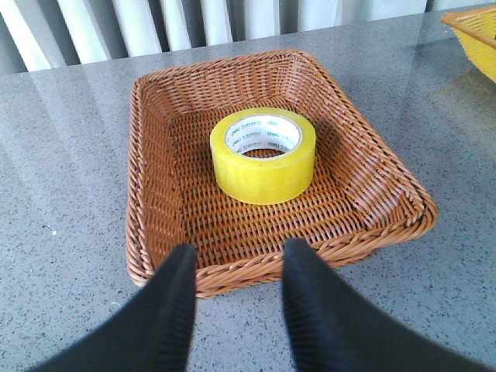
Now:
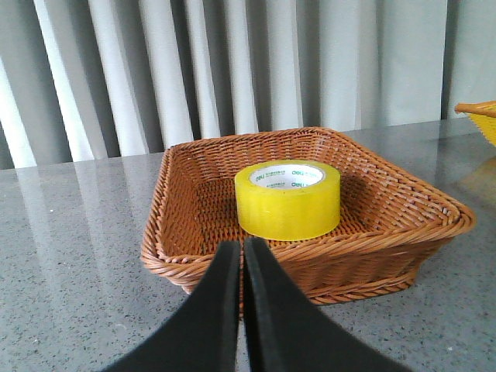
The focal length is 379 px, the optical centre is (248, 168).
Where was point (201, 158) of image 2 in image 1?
[171, 90]
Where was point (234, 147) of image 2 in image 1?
[206, 76]
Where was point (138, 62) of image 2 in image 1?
out of view
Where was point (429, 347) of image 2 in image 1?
hidden
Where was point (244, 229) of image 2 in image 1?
[221, 189]
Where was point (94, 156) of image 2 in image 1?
[50, 65]
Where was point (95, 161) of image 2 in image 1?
[53, 71]
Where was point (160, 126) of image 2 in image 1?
[118, 26]
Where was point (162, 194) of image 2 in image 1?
[137, 169]
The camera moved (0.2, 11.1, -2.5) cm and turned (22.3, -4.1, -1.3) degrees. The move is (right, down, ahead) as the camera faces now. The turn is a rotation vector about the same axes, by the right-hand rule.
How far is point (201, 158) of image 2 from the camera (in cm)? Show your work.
Same point in image 1: (171, 90)
Lens distortion: small
Corrected for the turn = (171, 90) rotated by (-22.3, 4.1, 1.3) degrees = (200, 238)
Parallax in y = 238 − 158 = 80 px
Pixels from centre = 238 − 168 = 70 px
Depth = (focal length × move down − pixels from centre × move ahead) / parallax = (379 × 11.1 − 70 × (-2.5)) / 80 = (4206.9 − (-175)) / 80 = 4381.9 / 80 = 54.8 cm
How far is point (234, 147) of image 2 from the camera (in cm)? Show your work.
Same point in image 1: (206, 76)
Lens distortion: small
Corrected for the turn = (206, 76) rotated by (-22.3, 4.1, 1.3) degrees = (234, 225)
Parallax in y = 225 − 147 = 78 px
Pixels from centre = 225 − 168 = 57 px
Depth = (focal length × move down − pixels from centre × move ahead) / parallax = (379 × 11.1 − 57 × (-2.5)) / 78 = (4206.9 − (-142.5)) / 78 = 4349.4 / 78 = 55.8 cm
